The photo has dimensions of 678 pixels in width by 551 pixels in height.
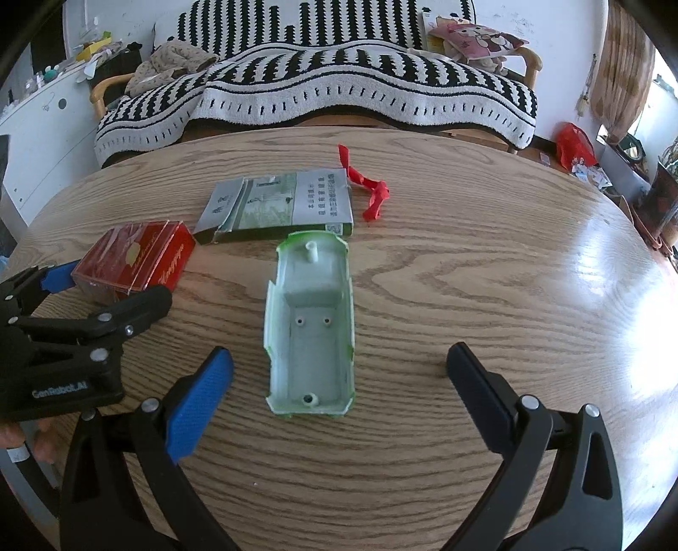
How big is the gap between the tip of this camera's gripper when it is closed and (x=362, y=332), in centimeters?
1.4

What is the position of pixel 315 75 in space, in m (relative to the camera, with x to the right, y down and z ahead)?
(-0.066, -0.547, 0.547)

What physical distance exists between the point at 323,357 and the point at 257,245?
90 millimetres

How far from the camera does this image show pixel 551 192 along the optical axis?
0.209 m

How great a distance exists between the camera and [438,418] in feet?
0.324

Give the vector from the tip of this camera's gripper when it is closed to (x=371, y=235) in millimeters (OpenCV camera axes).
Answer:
(18, -62, 33)

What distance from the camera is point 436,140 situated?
0.821 ft

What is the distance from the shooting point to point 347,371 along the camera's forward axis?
95 millimetres

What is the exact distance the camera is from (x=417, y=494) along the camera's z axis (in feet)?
0.257

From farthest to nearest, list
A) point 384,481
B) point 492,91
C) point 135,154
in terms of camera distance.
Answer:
point 135,154, point 492,91, point 384,481

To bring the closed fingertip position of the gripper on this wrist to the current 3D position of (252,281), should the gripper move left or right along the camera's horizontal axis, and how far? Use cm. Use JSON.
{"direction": "left", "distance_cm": 5.1}

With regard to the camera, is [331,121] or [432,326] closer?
[432,326]

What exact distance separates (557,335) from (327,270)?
147mm

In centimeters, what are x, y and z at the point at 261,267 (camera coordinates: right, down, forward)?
(-4.6, -0.6, 14.8)

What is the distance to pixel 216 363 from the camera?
9.3 centimetres

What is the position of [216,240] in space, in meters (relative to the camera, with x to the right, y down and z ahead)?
(-0.082, -0.024, 0.158)

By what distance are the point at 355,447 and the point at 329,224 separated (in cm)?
11.9

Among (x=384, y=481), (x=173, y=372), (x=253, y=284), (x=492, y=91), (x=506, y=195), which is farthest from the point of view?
(x=492, y=91)

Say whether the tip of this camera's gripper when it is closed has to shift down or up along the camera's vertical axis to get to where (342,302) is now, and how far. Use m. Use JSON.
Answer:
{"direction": "up", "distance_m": 0.025}

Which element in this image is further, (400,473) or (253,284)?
(253,284)

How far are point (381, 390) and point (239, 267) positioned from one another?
10.5 cm

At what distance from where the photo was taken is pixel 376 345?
0.121 m

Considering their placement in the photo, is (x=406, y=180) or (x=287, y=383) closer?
(x=287, y=383)

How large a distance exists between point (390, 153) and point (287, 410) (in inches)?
8.99

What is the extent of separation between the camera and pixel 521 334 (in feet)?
0.395

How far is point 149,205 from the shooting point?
0.634 ft

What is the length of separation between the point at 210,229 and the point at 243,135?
7.15 inches
